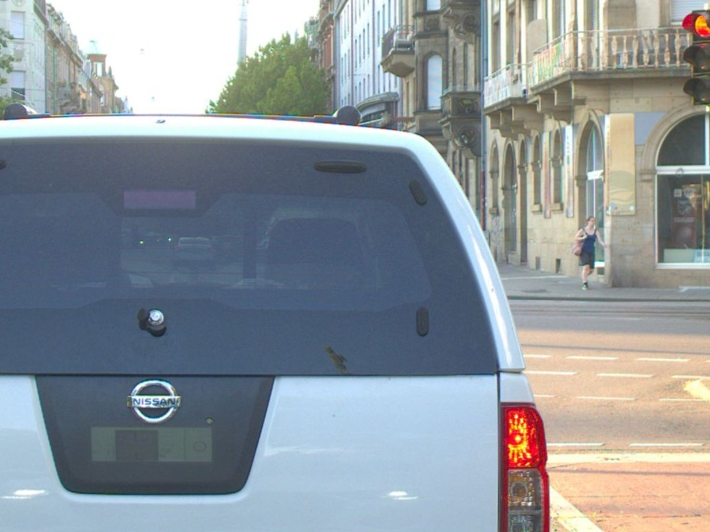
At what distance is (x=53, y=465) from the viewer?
4997mm

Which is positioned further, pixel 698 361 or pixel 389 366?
pixel 698 361

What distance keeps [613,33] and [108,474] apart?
167 feet

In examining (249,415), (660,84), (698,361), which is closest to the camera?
(249,415)

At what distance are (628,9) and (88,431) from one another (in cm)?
4746

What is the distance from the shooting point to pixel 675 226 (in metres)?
51.3

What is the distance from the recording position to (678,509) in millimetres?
11922

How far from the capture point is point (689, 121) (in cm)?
5108

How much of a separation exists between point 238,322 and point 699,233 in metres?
46.2

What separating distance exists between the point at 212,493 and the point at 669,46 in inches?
1838

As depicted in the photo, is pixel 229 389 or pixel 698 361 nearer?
pixel 229 389

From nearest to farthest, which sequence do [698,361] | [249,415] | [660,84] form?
[249,415], [698,361], [660,84]

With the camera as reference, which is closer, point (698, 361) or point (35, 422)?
point (35, 422)

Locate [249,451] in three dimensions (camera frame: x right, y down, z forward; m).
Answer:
(-0.23, 0.39, 5.03)

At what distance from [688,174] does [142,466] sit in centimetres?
5279

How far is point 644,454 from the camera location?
1451cm

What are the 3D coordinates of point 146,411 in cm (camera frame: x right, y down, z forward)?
(-44, 31, 501)

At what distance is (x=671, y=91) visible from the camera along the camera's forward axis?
5111 cm

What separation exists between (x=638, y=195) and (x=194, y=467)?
46.9 meters

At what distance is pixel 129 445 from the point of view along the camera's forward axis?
500 centimetres

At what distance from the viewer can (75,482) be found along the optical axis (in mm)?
5004

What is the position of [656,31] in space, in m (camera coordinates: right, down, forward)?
(6.53, -5.05, 51.06)

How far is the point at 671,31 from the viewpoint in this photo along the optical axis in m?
51.1
